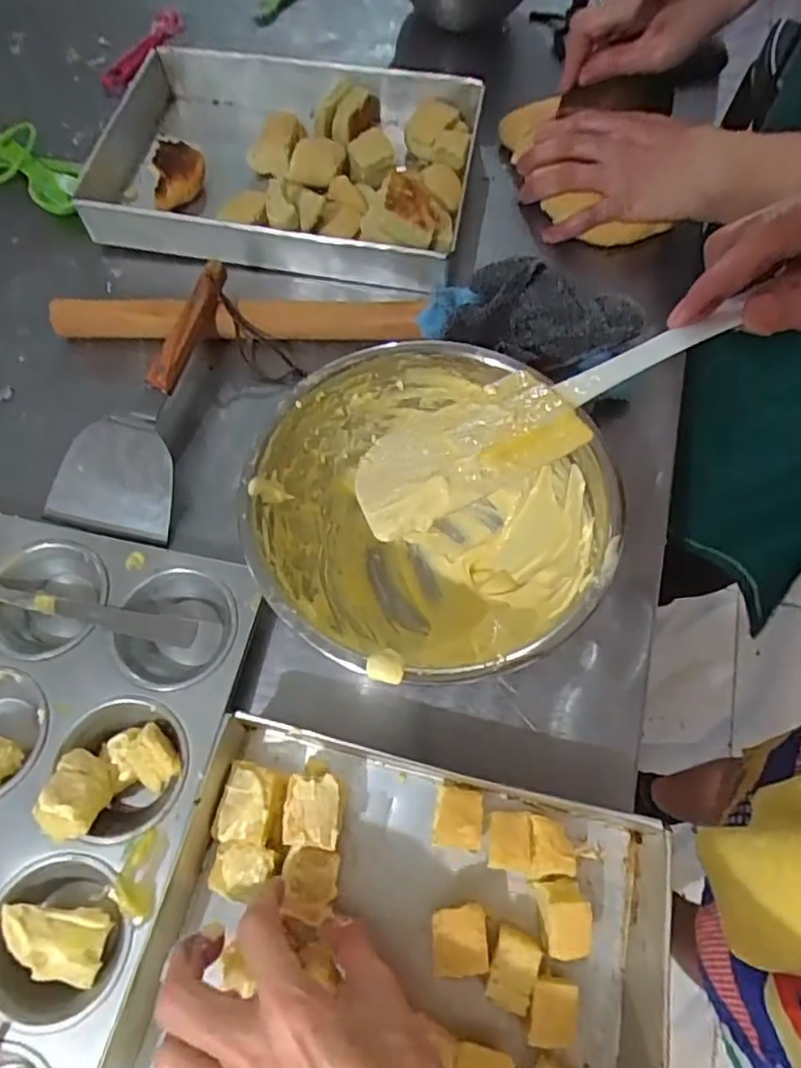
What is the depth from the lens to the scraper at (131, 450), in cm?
45.2
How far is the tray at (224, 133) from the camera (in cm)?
55.2
